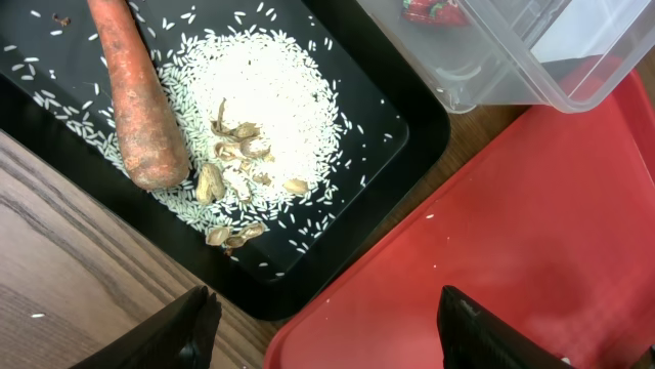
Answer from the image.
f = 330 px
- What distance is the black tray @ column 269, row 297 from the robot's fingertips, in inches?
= 6
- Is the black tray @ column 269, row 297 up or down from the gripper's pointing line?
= down
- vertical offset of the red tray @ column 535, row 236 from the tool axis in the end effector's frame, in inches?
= down: 4
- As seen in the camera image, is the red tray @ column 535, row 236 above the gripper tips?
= yes
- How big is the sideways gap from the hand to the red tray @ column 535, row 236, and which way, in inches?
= right: 8
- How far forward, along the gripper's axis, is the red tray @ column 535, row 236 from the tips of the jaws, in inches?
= 7
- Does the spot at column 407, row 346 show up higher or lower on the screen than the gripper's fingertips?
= lower
